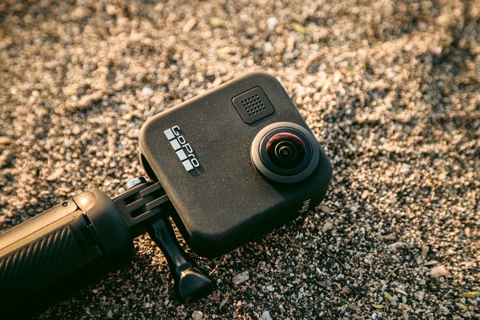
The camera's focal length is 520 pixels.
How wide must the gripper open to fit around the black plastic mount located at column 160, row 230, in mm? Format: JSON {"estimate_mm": 18}
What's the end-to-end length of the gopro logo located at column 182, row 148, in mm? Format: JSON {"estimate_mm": 20}
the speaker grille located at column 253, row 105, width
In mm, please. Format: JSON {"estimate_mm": 17}
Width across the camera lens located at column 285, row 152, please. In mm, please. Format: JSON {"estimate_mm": 30}
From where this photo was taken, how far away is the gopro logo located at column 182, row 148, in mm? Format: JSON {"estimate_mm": 233}
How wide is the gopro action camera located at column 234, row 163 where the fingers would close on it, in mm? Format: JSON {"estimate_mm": 70}
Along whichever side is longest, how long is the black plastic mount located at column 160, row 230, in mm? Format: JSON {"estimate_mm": 56}
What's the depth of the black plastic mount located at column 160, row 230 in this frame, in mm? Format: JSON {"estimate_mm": 228}
